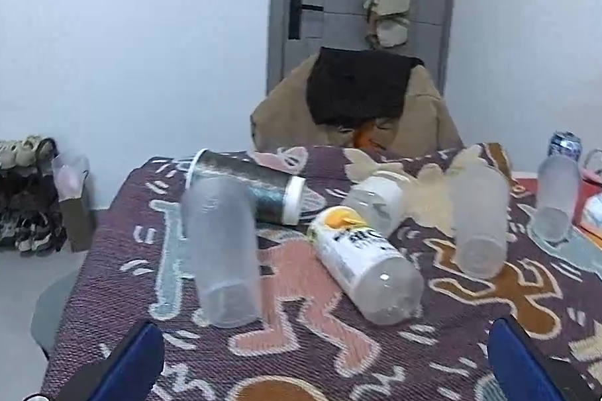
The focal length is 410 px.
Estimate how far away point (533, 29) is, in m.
1.289
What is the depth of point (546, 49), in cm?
124.6
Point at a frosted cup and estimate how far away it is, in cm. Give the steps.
Position in the image: (215, 205)
Endpoints: (190, 254), (256, 248)
Apparent size = sqrt((256 - 190)^2 + (254 - 248)^2) = 66 px
Real size: about 6.1 cm
Depth = focal length * real size / apparent size = 410 * 6.1 / 66 = 37.9 cm
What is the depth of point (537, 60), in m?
1.297
